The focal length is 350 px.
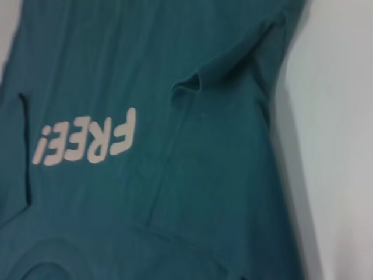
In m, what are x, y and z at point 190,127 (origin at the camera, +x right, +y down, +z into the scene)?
(0.001, -0.012, 0.302)

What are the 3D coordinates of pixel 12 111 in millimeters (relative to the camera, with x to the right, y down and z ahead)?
(-262, -44, 526)

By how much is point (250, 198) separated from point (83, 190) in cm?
19.8

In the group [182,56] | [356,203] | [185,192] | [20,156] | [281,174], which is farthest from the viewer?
[20,156]

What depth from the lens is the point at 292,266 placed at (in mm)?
219

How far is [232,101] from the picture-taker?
0.28 metres

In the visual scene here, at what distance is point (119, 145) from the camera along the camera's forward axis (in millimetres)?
357

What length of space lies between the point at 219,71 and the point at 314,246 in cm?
14.7

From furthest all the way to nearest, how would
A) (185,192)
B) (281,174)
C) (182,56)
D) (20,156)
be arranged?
(20,156)
(182,56)
(185,192)
(281,174)

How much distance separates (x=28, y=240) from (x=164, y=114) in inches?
8.60

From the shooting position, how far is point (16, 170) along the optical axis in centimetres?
46.2

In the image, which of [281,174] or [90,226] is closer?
[281,174]

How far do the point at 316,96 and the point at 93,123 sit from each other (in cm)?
24.7

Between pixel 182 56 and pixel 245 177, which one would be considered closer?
pixel 245 177

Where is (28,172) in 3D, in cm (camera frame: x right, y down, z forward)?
(-20.2, 3.9, 44.7)

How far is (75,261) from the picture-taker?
1.123 feet

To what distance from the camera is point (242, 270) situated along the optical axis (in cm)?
23.1

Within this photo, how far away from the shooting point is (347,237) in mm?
212

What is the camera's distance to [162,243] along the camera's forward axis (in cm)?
28.6

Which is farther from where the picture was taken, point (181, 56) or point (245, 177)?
point (181, 56)

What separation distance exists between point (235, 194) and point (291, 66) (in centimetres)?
10.6

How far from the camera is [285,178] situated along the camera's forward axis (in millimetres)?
245

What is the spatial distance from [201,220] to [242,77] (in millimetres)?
116
